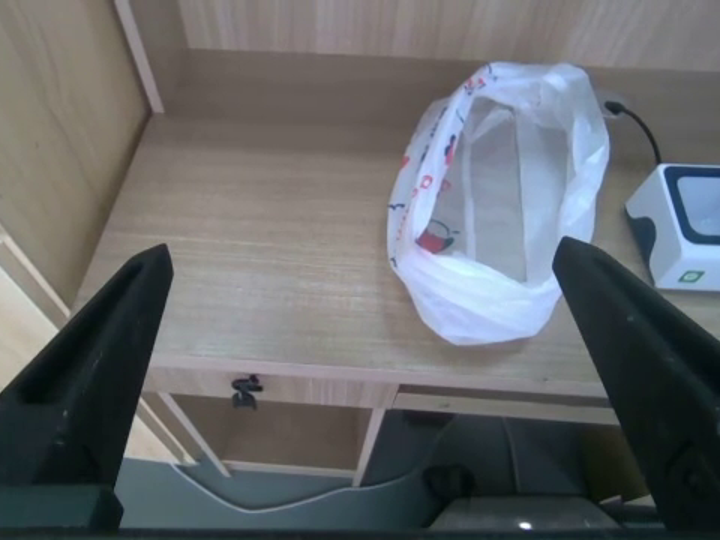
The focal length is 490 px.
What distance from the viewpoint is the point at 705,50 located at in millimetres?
688

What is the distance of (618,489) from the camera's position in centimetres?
95.5

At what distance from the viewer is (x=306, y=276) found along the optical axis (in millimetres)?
475

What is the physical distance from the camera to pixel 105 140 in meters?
0.508

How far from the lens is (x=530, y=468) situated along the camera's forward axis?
1068mm

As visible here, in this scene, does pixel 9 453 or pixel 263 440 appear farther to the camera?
pixel 263 440

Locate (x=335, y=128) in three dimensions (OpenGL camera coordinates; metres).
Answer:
(-0.032, 0.169, -0.602)

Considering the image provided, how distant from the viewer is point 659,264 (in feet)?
1.610

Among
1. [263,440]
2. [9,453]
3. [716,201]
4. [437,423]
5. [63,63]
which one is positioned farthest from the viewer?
[437,423]

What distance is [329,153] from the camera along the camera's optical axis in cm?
57.6

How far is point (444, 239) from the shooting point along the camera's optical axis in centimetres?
51.7

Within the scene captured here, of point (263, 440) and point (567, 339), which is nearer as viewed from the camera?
point (567, 339)

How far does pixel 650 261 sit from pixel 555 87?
21.3 centimetres

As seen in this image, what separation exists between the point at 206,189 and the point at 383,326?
9.59 inches

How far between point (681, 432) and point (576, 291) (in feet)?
0.138

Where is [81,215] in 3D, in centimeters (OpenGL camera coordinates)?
(-27.9, 5.5, -47.7)

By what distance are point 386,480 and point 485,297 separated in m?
0.752
